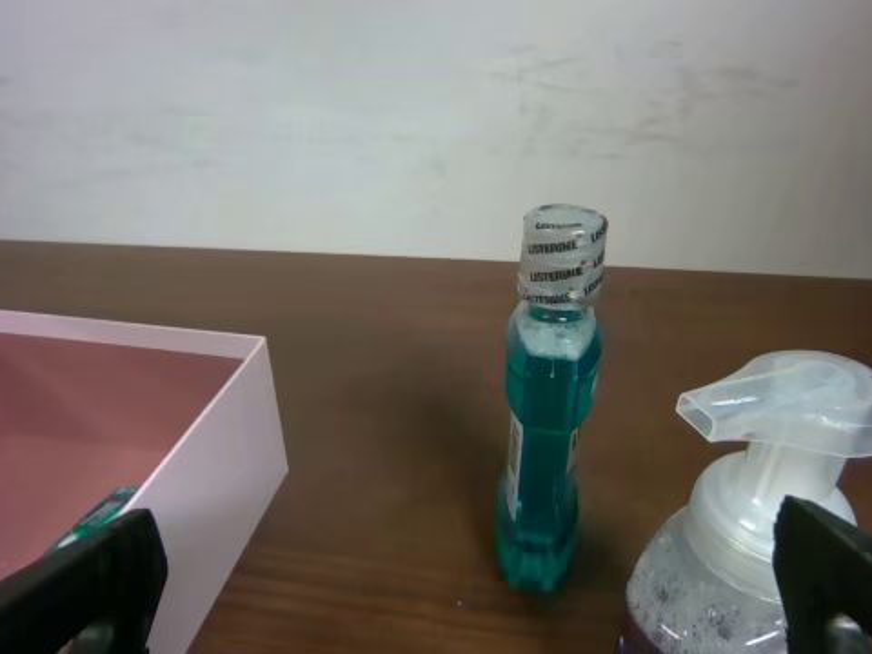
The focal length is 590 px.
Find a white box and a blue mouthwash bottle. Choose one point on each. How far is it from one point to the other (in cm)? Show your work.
White box: at (40, 409), depth ~ 36.0 cm
Blue mouthwash bottle: at (553, 327), depth ~ 21.7 cm
Gap in the image plane ~ 29.3 cm
Depth gap = 36.0 - 21.7 = 14.3 cm
Total distance = sqrt(gap in the image plane**2 + depth gap**2) = sqrt(29.3**2 + 14.3**2) = 32.6 cm
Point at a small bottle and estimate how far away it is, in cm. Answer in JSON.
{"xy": [803, 402], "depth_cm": 13.9}
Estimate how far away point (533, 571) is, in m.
0.270
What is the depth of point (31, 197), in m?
0.646
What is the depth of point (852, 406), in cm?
13.7
